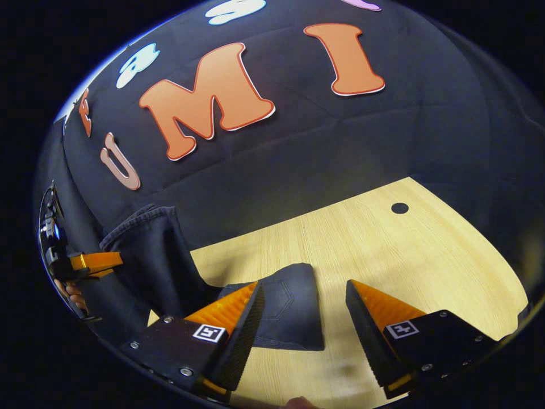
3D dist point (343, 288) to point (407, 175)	52.0 centimetres
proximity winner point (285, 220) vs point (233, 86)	Point (233, 86)
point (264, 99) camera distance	39.1 centimetres
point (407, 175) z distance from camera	53.6 centimetres
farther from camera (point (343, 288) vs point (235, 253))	Point (235, 253)
